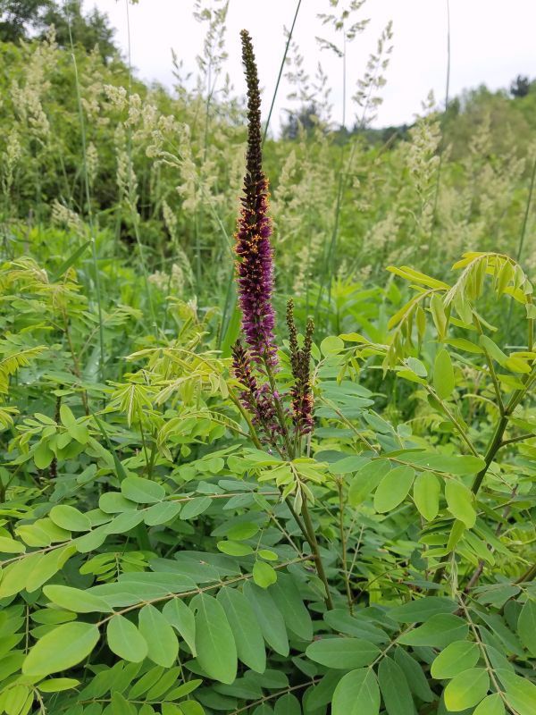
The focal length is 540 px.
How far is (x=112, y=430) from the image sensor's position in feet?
5.30

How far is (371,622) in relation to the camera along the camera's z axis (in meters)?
1.25

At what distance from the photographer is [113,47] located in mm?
7105

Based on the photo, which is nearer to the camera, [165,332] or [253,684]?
[253,684]

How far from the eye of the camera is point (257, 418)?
1.23 m

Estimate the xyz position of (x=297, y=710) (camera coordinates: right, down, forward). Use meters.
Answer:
(0.06, 0.75, 1.15)

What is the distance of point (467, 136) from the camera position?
24.3 metres

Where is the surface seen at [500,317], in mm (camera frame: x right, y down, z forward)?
(2005, -343, 4672)

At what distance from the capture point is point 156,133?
7.38 feet

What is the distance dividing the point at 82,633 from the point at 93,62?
432 centimetres

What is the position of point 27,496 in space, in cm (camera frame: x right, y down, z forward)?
(-66, 38, 148)

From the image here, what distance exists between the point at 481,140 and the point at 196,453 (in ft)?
16.7

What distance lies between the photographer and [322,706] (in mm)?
1144

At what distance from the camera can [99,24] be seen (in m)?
5.97

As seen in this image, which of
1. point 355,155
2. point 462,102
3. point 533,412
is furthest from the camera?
point 462,102

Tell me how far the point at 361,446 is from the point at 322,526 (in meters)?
0.32

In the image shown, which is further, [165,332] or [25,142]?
[25,142]

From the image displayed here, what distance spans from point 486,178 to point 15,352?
6179 mm

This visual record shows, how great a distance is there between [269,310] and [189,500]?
1.49 ft

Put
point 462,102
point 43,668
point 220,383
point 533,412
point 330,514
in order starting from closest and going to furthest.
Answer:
1. point 43,668
2. point 220,383
3. point 330,514
4. point 533,412
5. point 462,102

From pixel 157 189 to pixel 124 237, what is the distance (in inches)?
209

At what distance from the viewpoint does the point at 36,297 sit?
7.95 feet

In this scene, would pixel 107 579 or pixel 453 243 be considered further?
pixel 453 243
